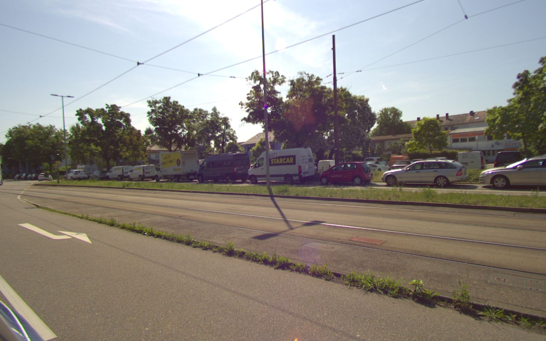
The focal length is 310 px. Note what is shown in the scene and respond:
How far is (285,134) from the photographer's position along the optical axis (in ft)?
84.7

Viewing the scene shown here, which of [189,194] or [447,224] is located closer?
[447,224]

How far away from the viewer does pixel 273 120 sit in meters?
27.7

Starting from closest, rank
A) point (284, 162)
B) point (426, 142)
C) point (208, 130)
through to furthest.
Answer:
1. point (284, 162)
2. point (208, 130)
3. point (426, 142)

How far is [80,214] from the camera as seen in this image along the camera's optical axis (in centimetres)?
1112

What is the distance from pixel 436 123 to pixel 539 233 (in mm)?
40311

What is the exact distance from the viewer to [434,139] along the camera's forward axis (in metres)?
40.7

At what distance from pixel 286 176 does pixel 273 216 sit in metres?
14.5

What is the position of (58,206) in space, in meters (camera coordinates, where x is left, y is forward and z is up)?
(10.02, 14.50, -1.62)

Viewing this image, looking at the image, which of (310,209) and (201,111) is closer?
(310,209)

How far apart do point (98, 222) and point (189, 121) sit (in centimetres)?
2942

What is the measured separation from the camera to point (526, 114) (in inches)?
1363

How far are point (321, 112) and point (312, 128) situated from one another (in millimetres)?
1423

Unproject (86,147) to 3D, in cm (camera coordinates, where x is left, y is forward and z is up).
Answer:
(3142, 5239, 384)

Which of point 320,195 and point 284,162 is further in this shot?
point 284,162

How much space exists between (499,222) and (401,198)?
344cm

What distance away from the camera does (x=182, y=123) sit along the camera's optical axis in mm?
31577

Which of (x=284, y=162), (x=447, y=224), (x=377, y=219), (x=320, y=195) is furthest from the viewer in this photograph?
(x=284, y=162)

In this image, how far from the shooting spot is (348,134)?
155 feet

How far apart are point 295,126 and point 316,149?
22707 mm

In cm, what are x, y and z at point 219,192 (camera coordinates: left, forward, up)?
(283, 1665, -116)

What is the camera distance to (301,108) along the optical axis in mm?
26767

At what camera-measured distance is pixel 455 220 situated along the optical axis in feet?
25.0
